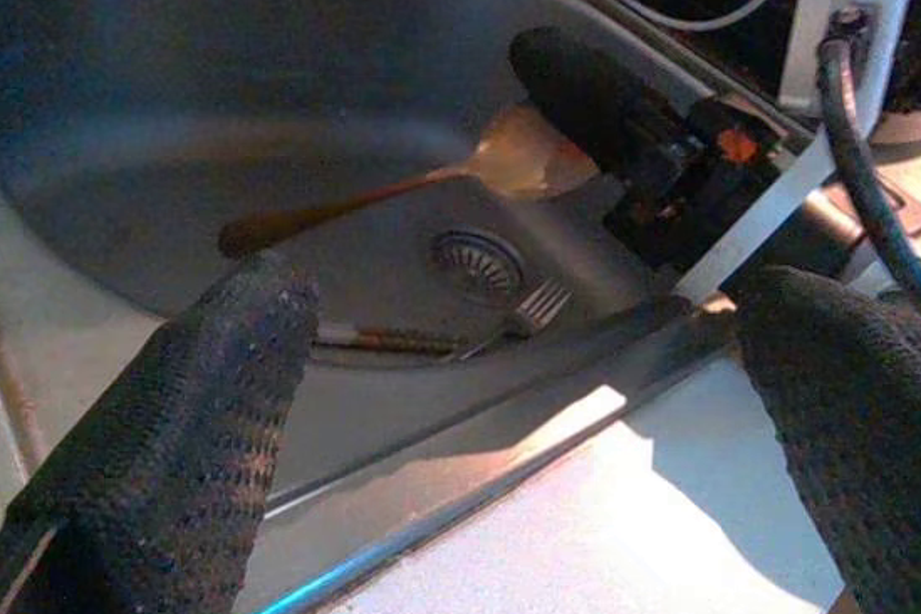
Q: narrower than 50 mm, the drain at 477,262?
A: No.
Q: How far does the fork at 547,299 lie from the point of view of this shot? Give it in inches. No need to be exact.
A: 22
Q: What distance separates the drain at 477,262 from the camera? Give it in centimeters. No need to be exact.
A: 58
